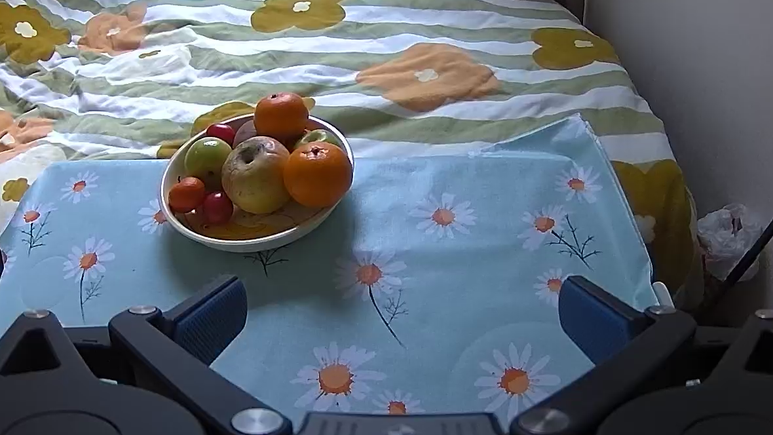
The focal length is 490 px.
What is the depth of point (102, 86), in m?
1.03
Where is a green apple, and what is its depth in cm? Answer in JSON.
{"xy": [208, 156], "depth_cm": 46.0}
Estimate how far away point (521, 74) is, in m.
1.02
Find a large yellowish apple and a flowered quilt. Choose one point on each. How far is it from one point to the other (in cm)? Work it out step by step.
Large yellowish apple: at (256, 173), depth ≈ 42.1 cm
Flowered quilt: at (327, 50), depth ≈ 111.0 cm
Offset in the image plane ≈ 27.7 cm
Depth offset = 111.0 − 42.1 = 68.9 cm
Distance = √(offset in the image plane² + depth offset²) = √(27.7² + 68.9²) = 74.3 cm
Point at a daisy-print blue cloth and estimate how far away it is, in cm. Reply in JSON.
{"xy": [446, 259], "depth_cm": 42.7}
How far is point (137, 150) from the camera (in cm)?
85.0
